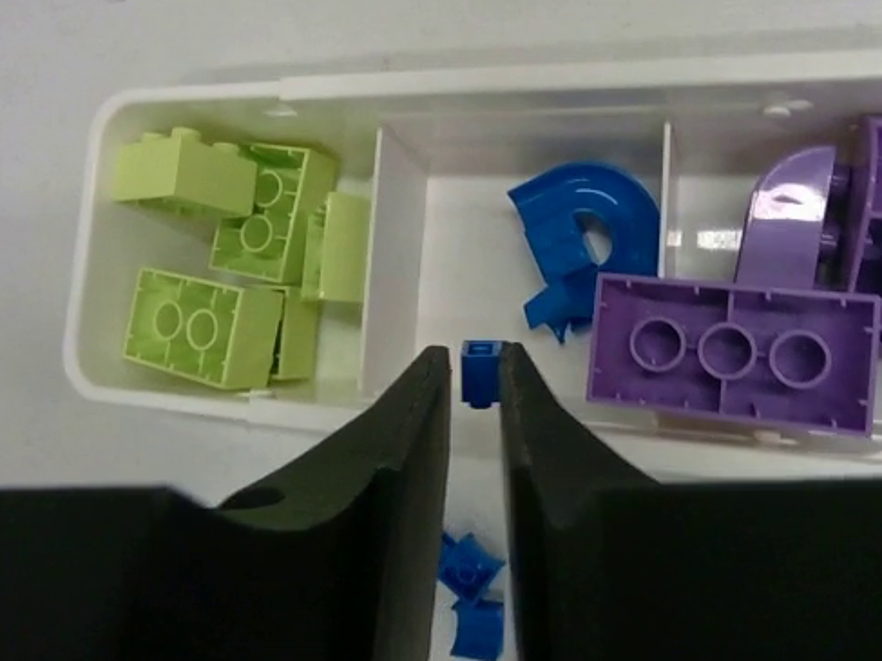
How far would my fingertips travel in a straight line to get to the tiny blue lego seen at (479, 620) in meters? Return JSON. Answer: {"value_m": 0.127}
